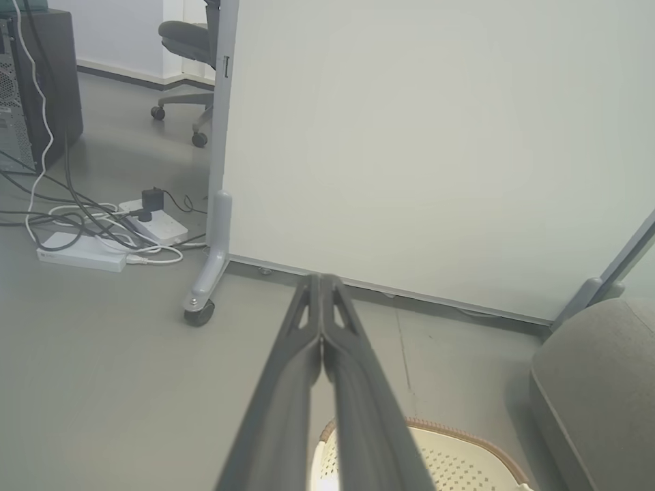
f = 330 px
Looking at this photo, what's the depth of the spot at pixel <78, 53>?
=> around 238 cm
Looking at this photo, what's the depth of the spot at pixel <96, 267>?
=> around 79 cm
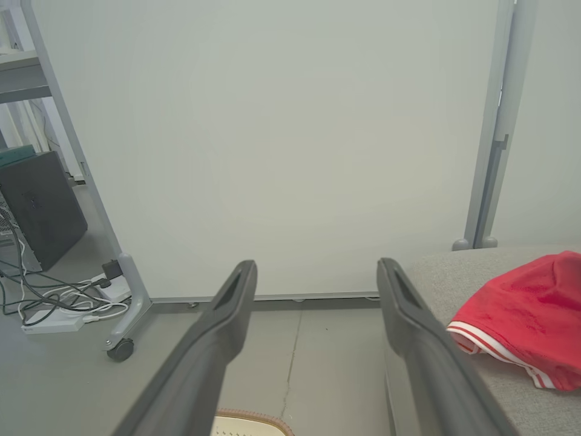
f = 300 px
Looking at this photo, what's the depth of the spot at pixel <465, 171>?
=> around 69 cm
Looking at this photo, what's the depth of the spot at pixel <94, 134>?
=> around 76 cm
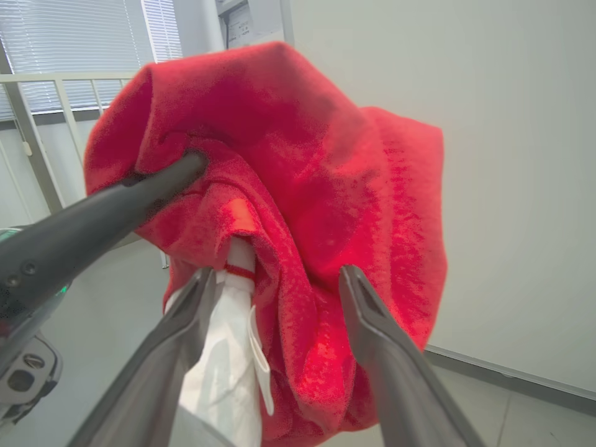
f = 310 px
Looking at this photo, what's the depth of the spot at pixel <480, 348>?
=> around 70 cm
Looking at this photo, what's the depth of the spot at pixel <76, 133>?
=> around 201 cm
